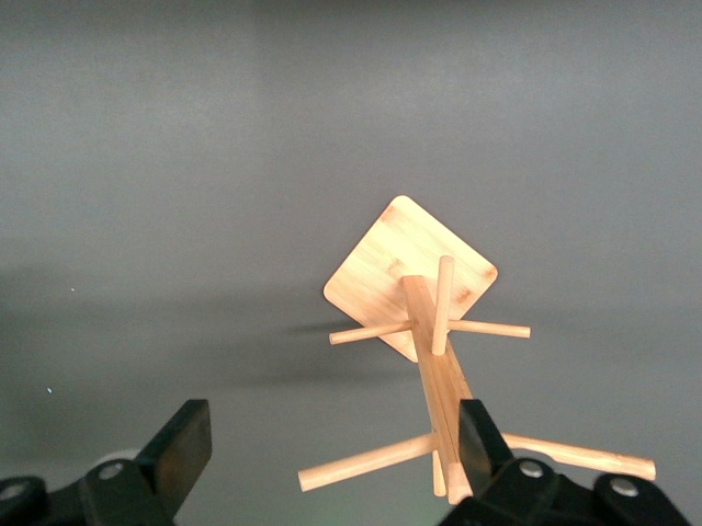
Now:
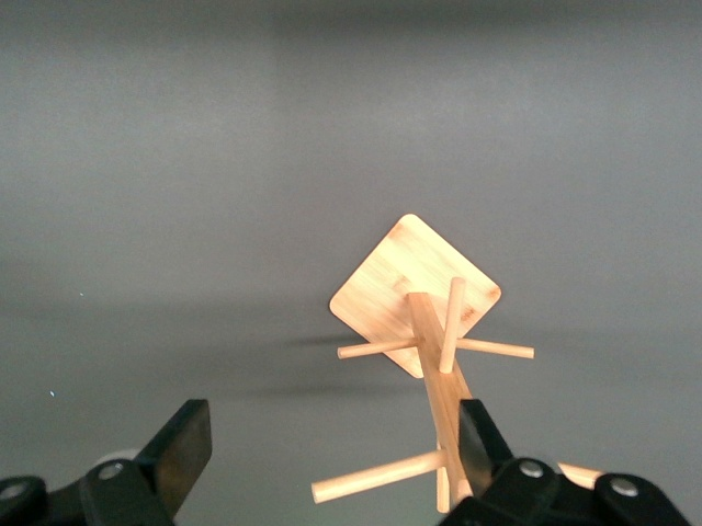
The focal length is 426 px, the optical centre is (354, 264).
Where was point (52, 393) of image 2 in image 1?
[49, 390]
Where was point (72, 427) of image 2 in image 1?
[72, 423]
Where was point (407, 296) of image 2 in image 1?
[401, 279]
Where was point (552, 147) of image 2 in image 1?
[545, 121]
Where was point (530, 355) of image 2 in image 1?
[526, 335]
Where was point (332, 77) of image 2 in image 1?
[317, 56]
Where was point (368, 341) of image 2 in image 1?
[362, 326]
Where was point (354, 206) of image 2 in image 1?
[345, 190]
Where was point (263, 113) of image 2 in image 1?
[248, 97]
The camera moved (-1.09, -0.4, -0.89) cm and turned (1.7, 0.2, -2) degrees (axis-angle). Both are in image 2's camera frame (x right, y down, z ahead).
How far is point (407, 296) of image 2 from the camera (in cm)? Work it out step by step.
In image 1: (401, 279)
Lens distortion: small
Without the rotation = (401, 279) rotated by (-1.7, -0.2, 2) degrees = (399, 293)
Disparity in x = 399 − 407 = -8 px, too small to triangulate
Estimated depth ≈ 52.7 cm
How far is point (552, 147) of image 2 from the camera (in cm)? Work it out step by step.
In image 1: (545, 121)
Lens distortion: small
Without the rotation = (545, 121) rotated by (-1.7, -0.2, 2) degrees = (546, 142)
Disparity in x = 546 − 552 = -6 px, too small to triangulate
Estimated depth ≈ 49.5 cm
